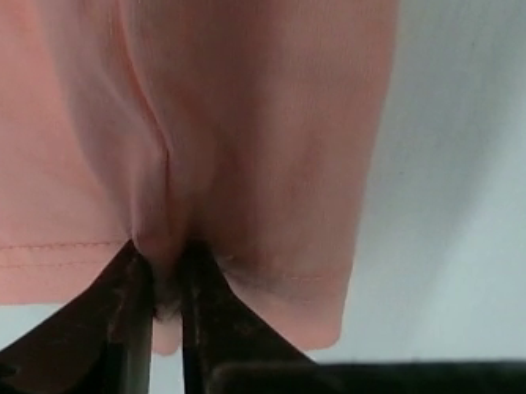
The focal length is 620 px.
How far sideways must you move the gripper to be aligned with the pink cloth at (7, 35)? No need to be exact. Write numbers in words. One inch to the left
